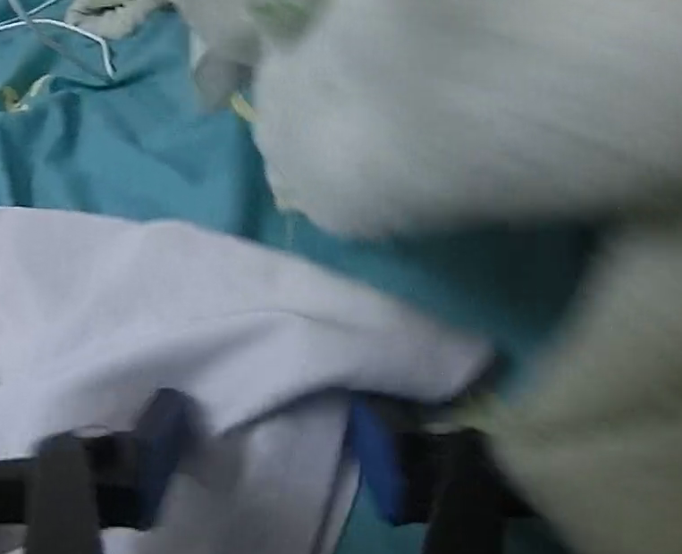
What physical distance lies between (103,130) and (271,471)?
25.3cm

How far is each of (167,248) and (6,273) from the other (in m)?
0.065

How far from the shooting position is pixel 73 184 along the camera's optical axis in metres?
0.289

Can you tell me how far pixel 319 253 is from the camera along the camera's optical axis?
22.6 cm

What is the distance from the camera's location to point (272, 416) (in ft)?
0.468

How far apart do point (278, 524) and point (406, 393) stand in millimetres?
39

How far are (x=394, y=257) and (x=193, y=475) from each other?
0.336 feet

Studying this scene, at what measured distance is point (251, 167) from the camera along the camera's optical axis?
26.9 cm

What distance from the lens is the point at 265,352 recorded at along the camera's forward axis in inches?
5.73

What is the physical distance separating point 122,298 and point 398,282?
8.3cm

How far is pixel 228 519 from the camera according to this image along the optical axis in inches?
5.21

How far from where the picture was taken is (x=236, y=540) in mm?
130

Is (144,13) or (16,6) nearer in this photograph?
(144,13)

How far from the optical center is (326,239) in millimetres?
230

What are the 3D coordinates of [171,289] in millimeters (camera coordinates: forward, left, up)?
(174, 45, -4)

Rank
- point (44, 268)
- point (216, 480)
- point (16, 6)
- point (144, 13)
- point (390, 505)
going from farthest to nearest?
1. point (16, 6)
2. point (144, 13)
3. point (44, 268)
4. point (216, 480)
5. point (390, 505)

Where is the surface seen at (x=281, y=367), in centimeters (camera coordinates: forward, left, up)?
(14.2, 1.3, -2.0)

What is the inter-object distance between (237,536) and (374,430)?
0.039m

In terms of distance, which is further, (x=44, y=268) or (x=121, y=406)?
(x=44, y=268)

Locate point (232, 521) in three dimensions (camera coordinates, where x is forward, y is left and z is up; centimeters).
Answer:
(13.2, 2.2, -5.2)

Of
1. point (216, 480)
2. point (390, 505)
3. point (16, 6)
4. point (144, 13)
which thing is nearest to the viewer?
point (390, 505)

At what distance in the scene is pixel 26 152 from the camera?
1.036 feet
